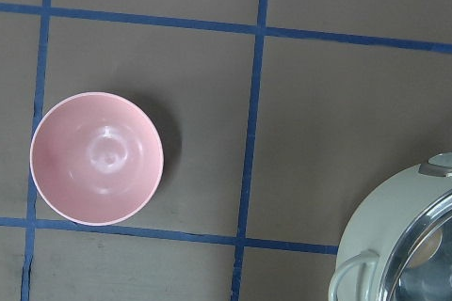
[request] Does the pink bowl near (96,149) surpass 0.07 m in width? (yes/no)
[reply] yes
